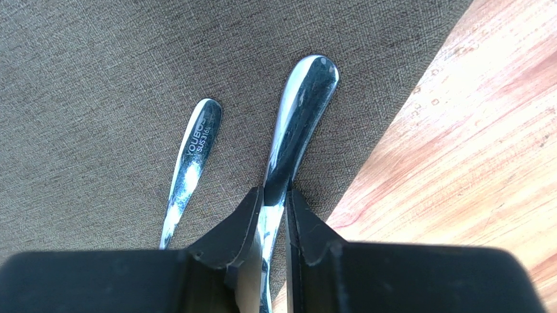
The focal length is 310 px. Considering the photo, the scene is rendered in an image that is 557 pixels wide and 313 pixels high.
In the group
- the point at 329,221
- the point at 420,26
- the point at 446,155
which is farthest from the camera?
the point at 329,221

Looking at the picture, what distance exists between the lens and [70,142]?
6.01 inches

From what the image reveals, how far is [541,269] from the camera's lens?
16.1cm

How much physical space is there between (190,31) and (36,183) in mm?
123

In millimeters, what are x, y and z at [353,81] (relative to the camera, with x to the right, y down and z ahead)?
(31, -31, 126)

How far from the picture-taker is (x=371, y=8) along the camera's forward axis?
0.116 meters

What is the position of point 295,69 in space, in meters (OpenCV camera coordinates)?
(0.007, -0.036, 0.126)

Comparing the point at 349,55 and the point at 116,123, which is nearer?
the point at 349,55

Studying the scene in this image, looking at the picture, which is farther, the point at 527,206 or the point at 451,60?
the point at 527,206

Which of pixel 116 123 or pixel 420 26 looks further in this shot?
pixel 116 123

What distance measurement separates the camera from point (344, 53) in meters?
0.123

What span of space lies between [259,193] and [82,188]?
0.328ft

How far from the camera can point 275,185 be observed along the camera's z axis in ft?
0.475

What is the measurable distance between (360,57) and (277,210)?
0.259 ft

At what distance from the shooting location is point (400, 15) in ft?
0.381

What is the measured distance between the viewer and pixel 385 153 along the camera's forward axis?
0.467ft

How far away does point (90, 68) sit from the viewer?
0.448ft

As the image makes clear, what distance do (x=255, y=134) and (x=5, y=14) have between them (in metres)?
0.117

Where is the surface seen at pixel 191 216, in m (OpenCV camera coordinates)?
(-0.046, 0.032, 0.163)

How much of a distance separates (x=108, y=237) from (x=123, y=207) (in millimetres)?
26

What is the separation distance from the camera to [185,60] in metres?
0.132

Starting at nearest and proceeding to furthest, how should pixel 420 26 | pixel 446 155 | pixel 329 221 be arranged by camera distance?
pixel 420 26
pixel 446 155
pixel 329 221

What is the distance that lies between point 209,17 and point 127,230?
0.124 m
